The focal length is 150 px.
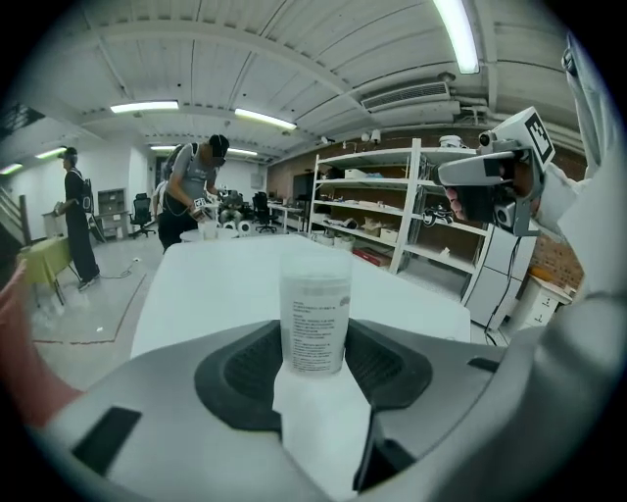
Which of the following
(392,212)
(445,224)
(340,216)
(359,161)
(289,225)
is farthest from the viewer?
(289,225)

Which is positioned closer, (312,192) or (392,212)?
(392,212)

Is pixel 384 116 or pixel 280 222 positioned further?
pixel 280 222

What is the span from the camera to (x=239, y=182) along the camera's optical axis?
6.292 meters

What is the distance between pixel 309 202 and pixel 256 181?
394.3 cm

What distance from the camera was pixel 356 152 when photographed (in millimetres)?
2671

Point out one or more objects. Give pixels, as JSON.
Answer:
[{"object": "cotton swab container", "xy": [313, 313]}]

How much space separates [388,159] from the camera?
2.239 m

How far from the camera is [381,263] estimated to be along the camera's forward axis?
7.692 ft

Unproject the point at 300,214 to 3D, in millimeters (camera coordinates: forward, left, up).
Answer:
(4854, 375, 1102)

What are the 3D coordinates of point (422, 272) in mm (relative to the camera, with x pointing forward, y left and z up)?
(2225, -1925, -427)

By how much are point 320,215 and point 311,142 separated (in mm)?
3084

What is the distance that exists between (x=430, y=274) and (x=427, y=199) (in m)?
1.270

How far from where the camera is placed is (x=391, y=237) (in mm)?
2105

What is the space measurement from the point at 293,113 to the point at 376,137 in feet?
7.190

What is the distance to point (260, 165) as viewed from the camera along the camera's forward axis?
21.508 feet

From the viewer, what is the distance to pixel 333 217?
3.992m

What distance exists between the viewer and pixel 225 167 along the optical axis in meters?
5.720
